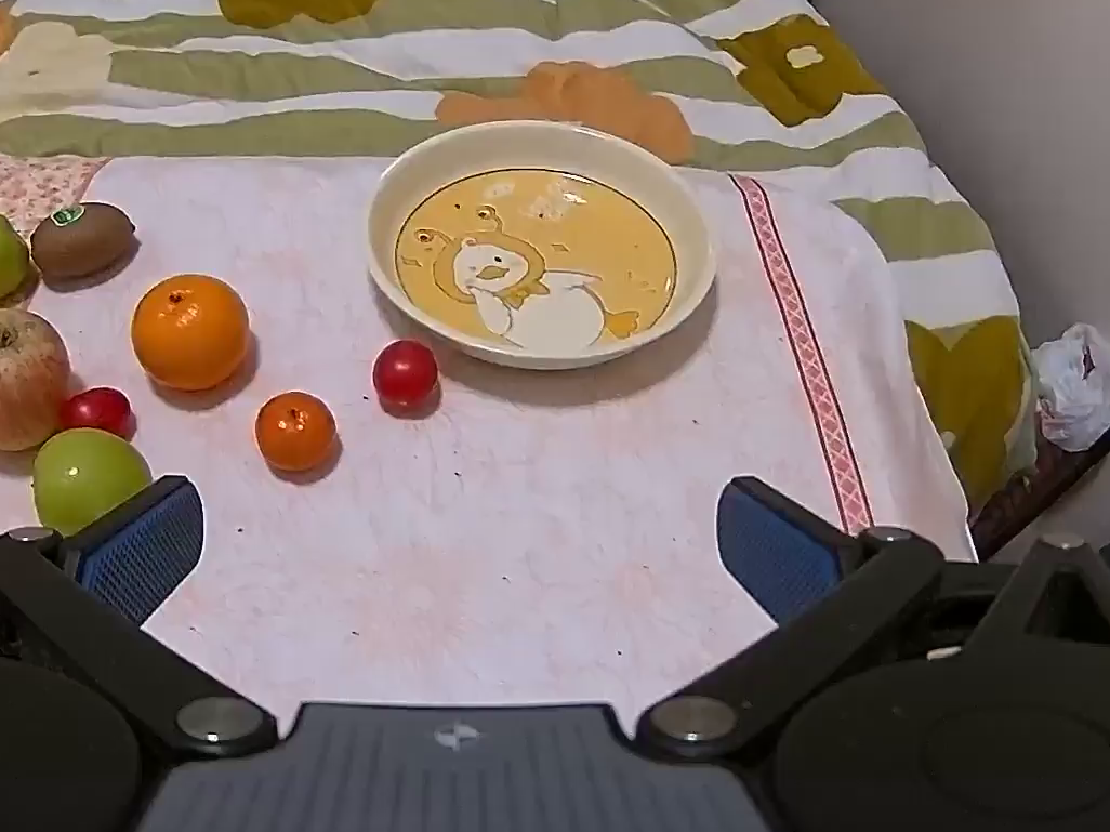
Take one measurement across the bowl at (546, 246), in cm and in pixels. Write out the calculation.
True size ≈ 19.1 cm
Edges: (369, 245), (711, 245)
Size in pixels = 711 − 369 = 342 px
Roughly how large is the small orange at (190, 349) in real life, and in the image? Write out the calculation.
True size ≈ 5.7 cm
Edges: (190, 275), (190, 391)
Size in pixels = 391 − 275 = 116 px
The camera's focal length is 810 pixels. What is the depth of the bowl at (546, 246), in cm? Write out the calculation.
Depth = focal length × true size / size in pixels = 810 × 19.1 / 342 = 45.2 cm
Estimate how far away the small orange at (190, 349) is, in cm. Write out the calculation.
Depth = focal length × true size / size in pixels = 810 × 5.7 / 116 = 39.8 cm
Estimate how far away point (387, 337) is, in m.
0.43
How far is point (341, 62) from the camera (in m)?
0.95
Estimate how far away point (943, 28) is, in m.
1.03
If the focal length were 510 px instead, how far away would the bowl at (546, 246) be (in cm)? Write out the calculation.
Depth = focal length × true size / size in pixels = 510 × 19.1 / 342 = 28.5 cm
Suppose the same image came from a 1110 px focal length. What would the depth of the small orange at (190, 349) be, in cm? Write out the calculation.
Depth = focal length × true size / size in pixels = 1110 × 5.7 / 116 = 54.5 cm
